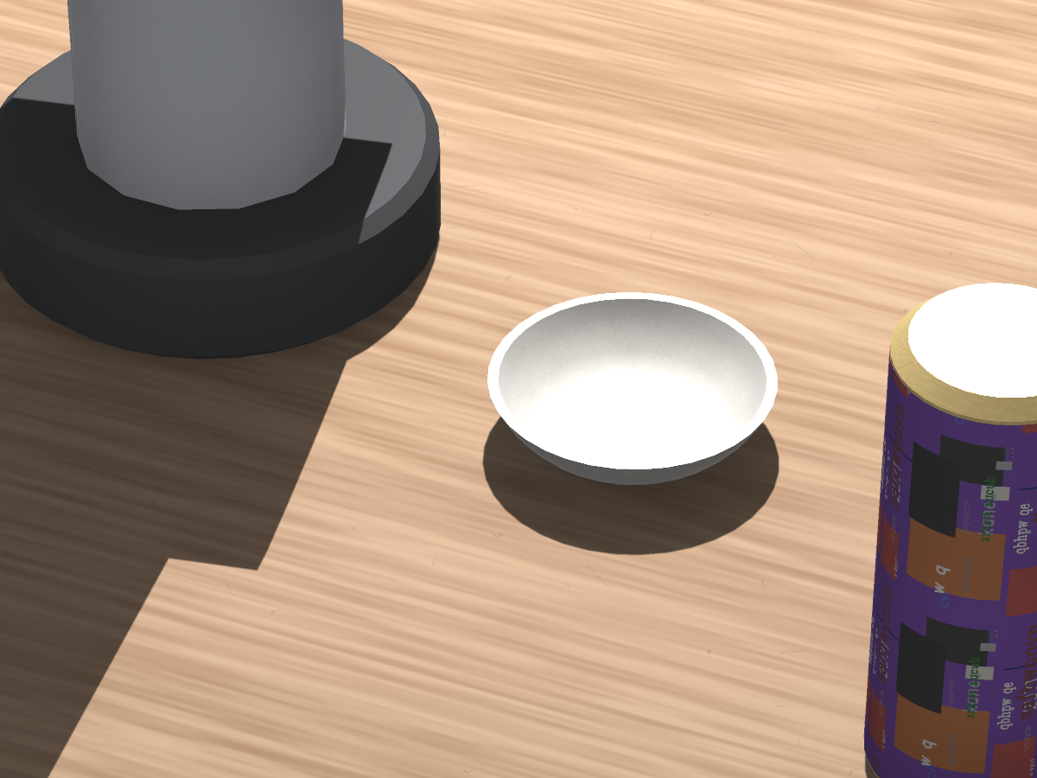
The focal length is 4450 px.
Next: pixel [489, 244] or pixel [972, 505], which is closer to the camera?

pixel [972, 505]

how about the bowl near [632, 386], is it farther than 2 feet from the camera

yes

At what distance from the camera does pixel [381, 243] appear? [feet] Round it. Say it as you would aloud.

four feet

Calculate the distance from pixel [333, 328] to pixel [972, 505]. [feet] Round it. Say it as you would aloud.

one foot

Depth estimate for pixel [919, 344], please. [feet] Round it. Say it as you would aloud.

three feet

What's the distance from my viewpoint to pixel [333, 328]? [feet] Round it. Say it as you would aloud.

four feet

